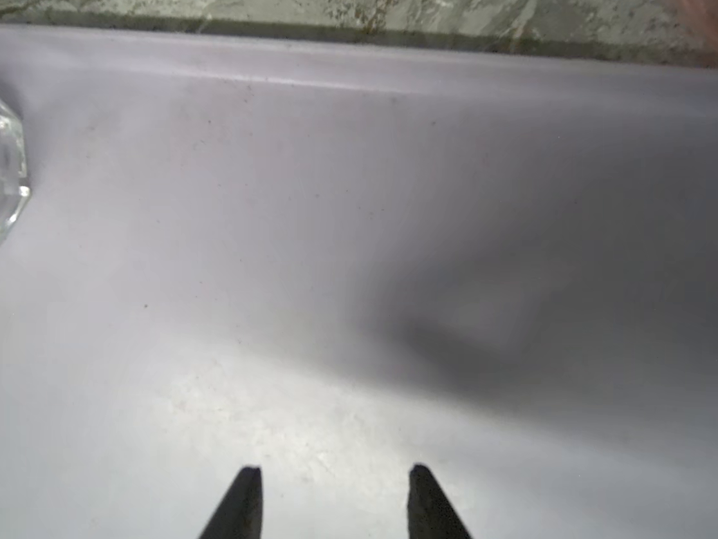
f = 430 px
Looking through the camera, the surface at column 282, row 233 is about 5.8 inches away.
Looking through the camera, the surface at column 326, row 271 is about 5.8 inches away.
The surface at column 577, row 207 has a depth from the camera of 5.4 inches.
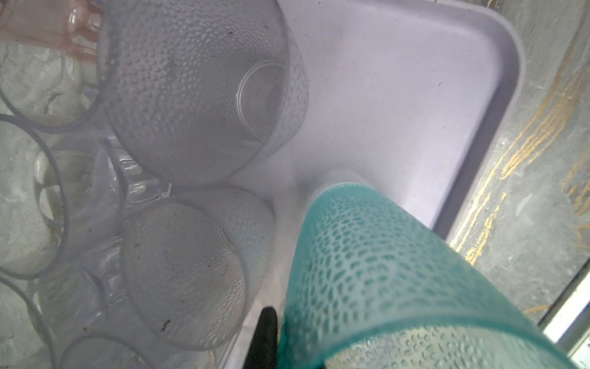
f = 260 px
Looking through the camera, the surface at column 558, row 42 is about 5.3 inches away.
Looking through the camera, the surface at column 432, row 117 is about 6.1 inches away.
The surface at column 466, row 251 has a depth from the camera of 6.4 inches.
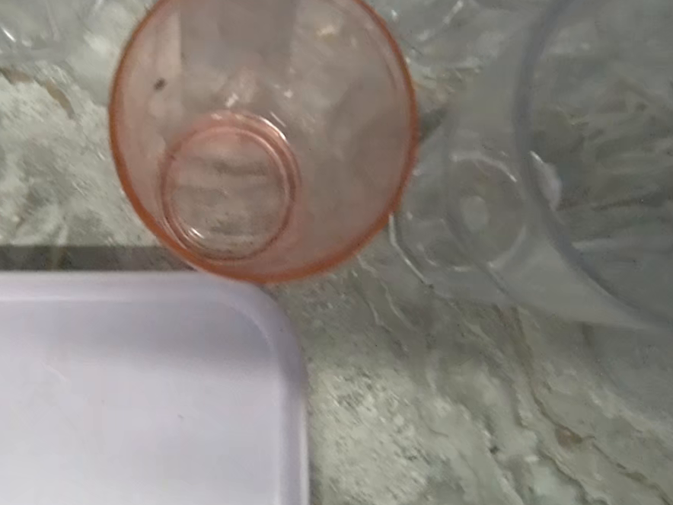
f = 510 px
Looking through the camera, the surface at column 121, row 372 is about 6.8 inches away.
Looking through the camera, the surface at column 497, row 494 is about 8.5 inches away.
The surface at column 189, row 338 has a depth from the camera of 7.2 inches.
